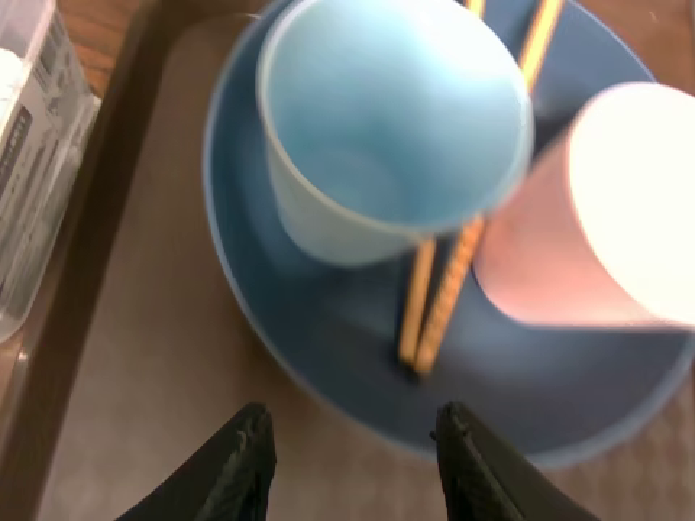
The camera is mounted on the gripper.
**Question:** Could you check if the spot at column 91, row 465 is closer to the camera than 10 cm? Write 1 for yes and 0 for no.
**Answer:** 0

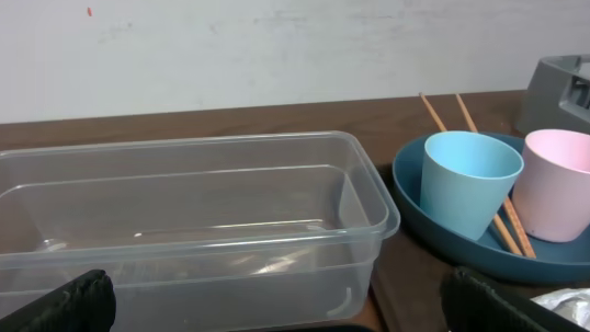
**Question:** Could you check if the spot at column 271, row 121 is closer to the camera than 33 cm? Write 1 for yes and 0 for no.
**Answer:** 0

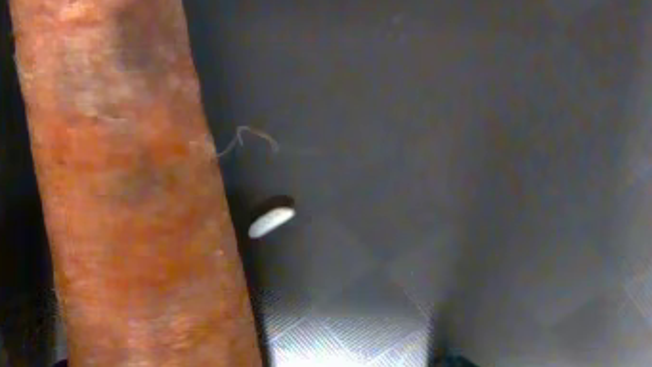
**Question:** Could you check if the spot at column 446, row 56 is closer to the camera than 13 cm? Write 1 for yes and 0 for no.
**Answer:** 1

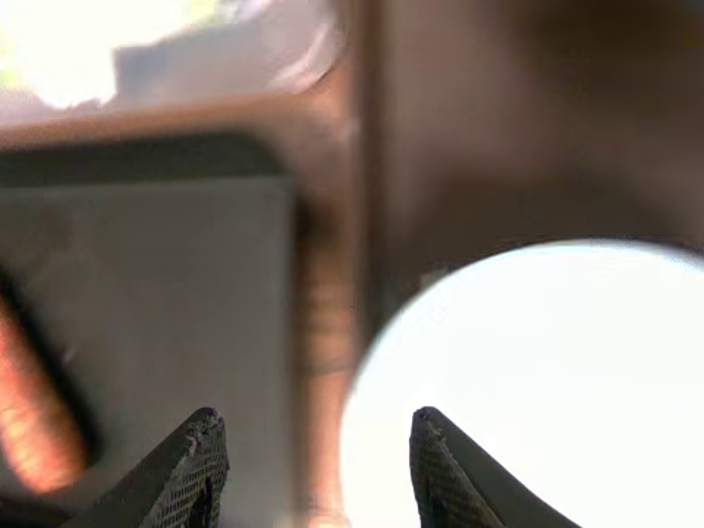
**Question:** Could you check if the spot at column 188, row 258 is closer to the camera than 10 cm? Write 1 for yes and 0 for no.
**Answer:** 0

